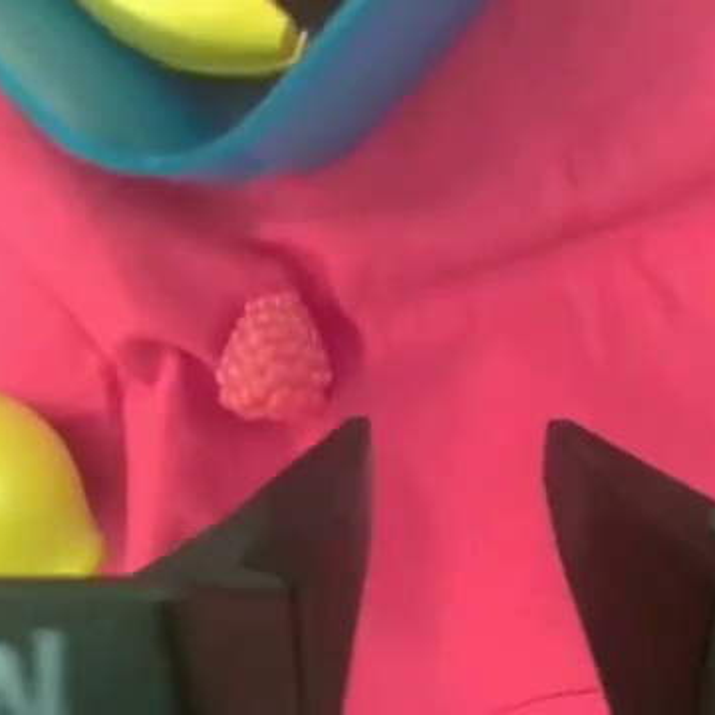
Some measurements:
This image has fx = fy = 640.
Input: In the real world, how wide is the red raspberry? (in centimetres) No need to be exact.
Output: Around 2 centimeters across.
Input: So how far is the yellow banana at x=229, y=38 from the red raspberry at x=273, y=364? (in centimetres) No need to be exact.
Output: The distance is about 6 centimeters.
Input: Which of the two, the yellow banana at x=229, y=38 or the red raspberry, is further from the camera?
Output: Looks like the red raspberry.
